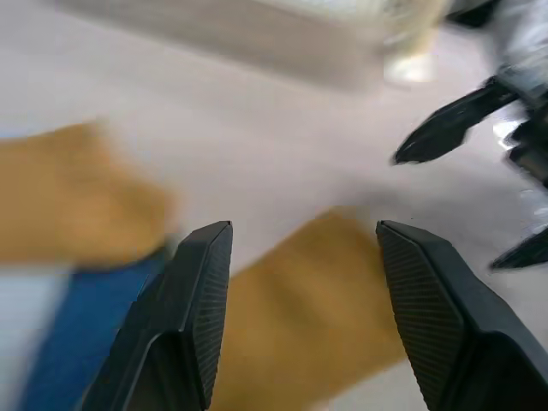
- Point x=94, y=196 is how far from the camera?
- Along the camera's viewing axis, point x=94, y=196 is 17.3 centimetres out.
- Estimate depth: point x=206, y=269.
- Point x=206, y=269 has a depth from the camera of 7.1 centimetres.
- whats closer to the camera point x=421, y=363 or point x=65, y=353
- The nearer to the camera, of point x=421, y=363 and point x=65, y=353, is point x=421, y=363.
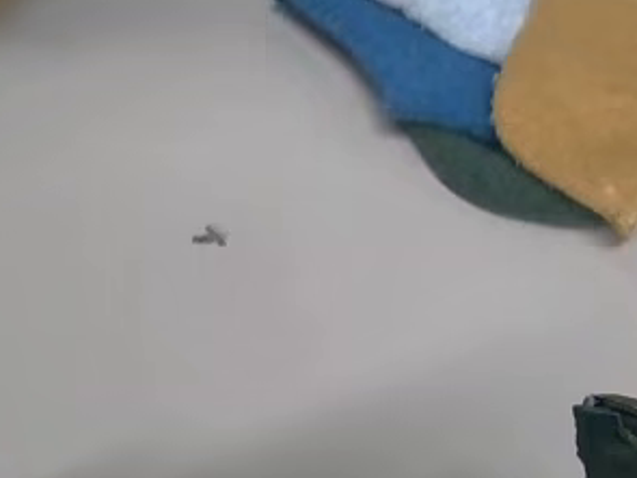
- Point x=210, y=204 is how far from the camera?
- Along the camera's viewing axis, point x=210, y=204 is 22.0 centimetres out.
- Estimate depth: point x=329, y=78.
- Point x=329, y=78 has a depth from the camera of 27.3 centimetres.
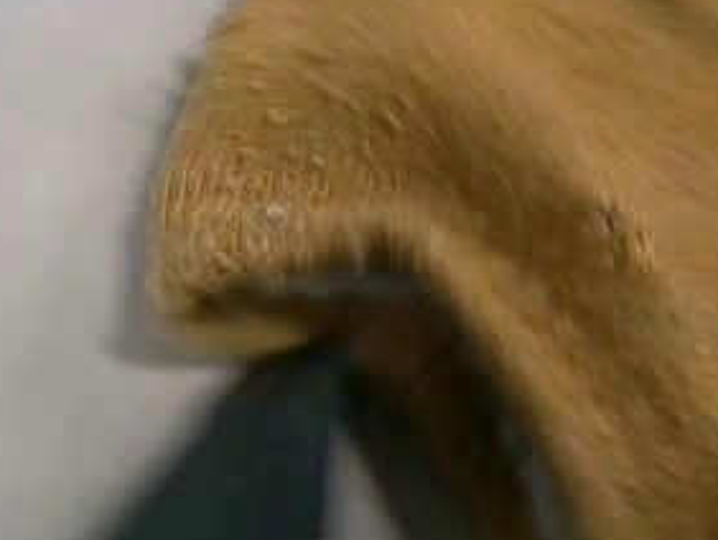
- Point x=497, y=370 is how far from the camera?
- Along the camera's viewing axis, point x=497, y=370 is 9.1 centimetres out.
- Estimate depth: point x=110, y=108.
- Point x=110, y=108 has a depth from the camera of 11.6 centimetres.
